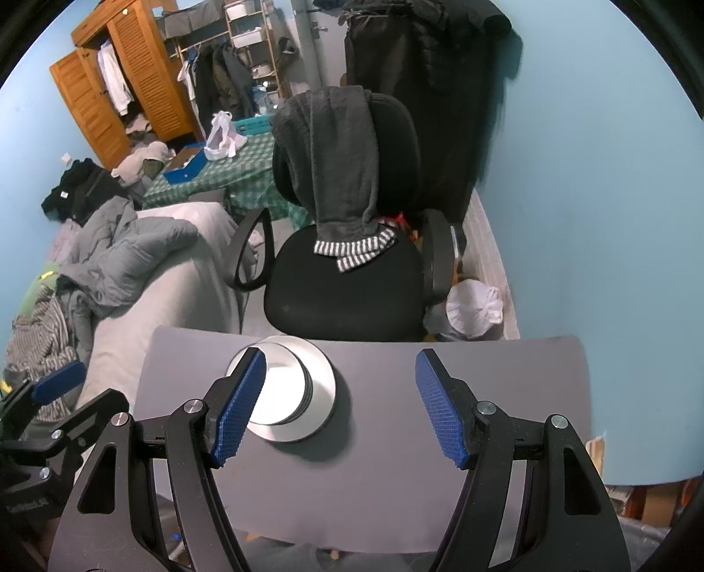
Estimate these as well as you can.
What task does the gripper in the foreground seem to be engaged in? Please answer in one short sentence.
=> It seems to be handling the round white dishware on the grey table.
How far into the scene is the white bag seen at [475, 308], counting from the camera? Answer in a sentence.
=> The depth at the white bag seen at [475, 308] is 798 millimeters.
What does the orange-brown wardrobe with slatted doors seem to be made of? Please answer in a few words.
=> It seems to be wood.
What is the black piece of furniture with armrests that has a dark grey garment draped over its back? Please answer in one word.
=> Chair
